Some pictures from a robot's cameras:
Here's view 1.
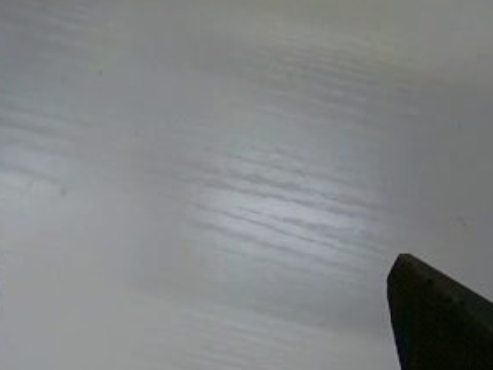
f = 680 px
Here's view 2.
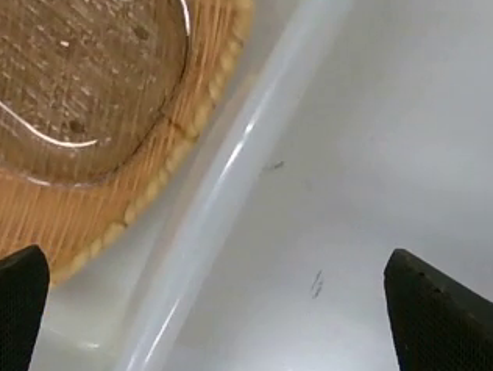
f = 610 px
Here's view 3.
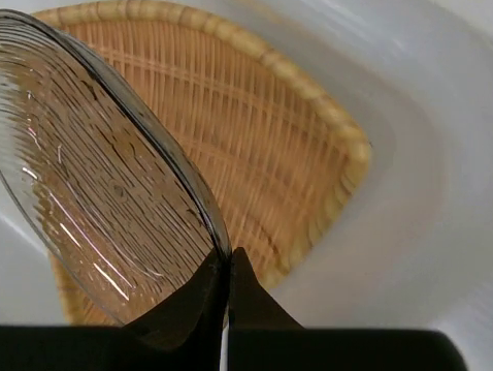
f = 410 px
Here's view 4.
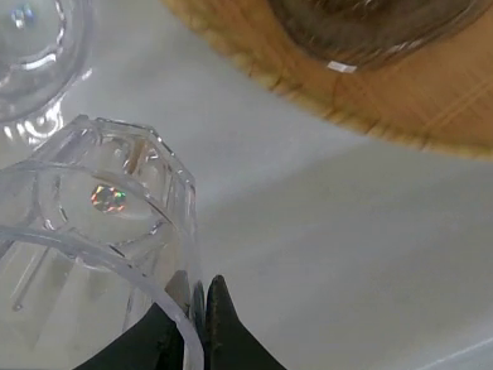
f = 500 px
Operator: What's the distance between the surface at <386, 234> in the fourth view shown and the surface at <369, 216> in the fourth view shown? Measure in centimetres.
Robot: I get 2.0 centimeters.
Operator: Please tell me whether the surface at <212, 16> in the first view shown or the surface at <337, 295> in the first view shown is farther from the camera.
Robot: the surface at <337, 295> in the first view shown
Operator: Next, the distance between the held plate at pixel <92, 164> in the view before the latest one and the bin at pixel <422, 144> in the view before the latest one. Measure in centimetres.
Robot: Close to 15.8 centimeters.
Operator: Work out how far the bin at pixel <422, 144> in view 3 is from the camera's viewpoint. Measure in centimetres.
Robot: 20.6 centimeters or so.
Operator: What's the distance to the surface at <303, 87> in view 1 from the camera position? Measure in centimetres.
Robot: Maybe 21.3 centimeters.
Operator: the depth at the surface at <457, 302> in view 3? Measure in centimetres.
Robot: 21.8 centimeters, roughly.
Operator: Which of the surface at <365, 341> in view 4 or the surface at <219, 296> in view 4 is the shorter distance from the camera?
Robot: The nearer one is the surface at <219, 296> in view 4.
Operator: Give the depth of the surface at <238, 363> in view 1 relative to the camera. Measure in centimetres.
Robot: Approximately 25.9 centimeters.
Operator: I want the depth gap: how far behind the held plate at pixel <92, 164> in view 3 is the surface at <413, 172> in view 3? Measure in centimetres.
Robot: Something like 4.3 centimeters.
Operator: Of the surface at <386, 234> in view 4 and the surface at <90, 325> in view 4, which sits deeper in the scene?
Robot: The farther one is the surface at <386, 234> in view 4.
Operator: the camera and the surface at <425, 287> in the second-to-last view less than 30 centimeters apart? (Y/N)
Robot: Y
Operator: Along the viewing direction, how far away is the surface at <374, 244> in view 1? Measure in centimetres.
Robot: That's 23.7 centimeters.
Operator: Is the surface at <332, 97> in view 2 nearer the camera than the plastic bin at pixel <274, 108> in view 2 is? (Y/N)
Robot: N
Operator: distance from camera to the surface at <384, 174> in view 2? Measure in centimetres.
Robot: It's roughly 35.8 centimeters from the lens.
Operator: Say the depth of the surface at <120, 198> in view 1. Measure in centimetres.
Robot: Approximately 22.9 centimeters.
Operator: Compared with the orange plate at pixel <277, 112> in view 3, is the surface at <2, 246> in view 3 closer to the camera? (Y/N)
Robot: N
